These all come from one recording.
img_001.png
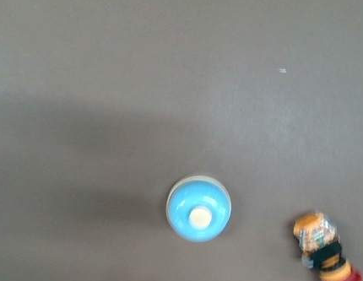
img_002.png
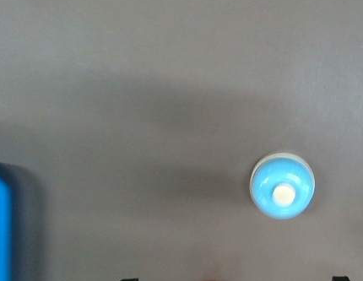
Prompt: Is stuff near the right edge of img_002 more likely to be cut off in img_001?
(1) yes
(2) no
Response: (2)

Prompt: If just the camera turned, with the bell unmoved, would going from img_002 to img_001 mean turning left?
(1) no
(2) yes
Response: (1)

